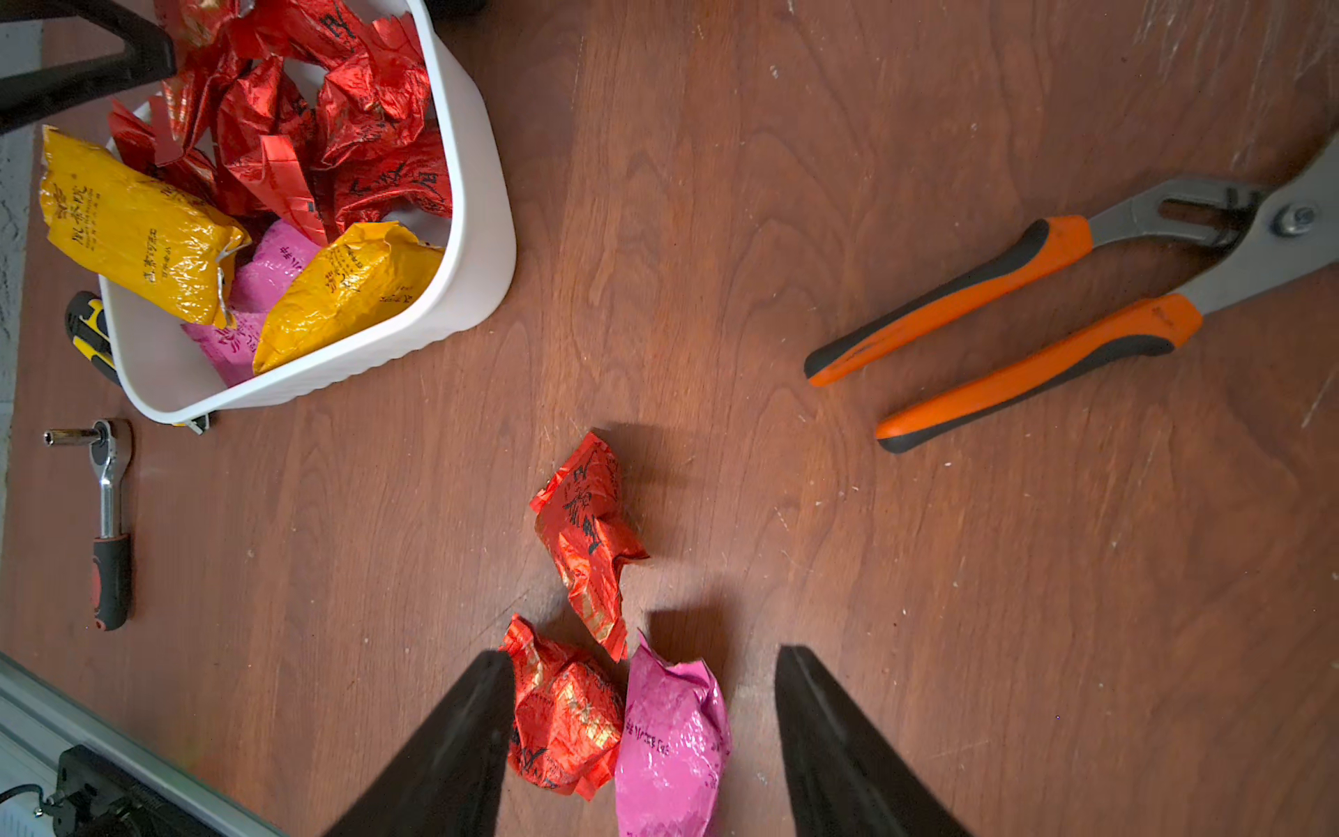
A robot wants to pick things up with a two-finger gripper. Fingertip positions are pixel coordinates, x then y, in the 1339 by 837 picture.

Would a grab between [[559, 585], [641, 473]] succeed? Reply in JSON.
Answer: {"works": true}

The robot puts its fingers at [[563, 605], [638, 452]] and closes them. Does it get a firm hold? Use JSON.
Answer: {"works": true}

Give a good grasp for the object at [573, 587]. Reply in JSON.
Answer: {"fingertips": [[557, 591], [644, 475]]}

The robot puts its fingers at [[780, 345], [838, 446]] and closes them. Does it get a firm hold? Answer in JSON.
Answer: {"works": false, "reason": "slips"}

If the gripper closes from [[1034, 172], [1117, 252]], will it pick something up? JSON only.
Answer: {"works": false, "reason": "slips"}

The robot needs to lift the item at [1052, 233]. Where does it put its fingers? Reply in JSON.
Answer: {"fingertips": [[908, 273], [950, 354]]}

